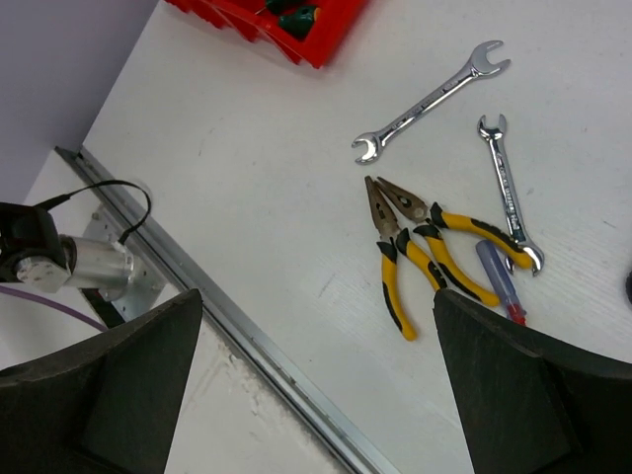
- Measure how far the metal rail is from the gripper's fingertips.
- 28.6 cm
